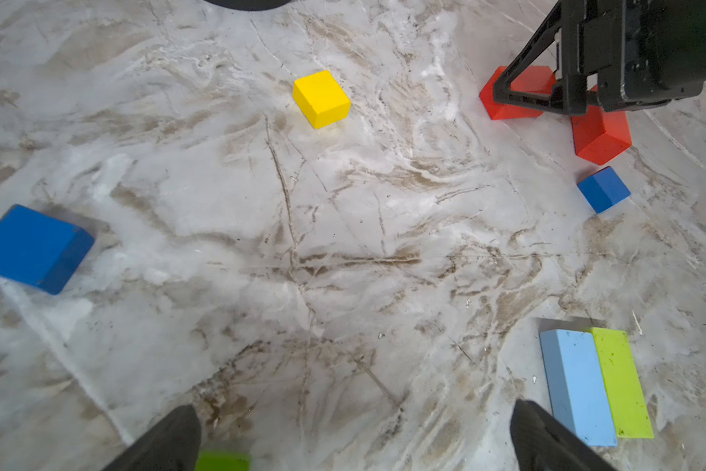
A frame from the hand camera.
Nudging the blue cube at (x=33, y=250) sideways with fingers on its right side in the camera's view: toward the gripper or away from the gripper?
away from the gripper

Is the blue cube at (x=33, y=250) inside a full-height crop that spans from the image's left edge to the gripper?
yes

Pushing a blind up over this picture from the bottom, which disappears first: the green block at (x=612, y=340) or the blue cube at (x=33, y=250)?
the green block

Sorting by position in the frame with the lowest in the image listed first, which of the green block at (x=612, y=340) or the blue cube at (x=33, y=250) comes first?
the green block

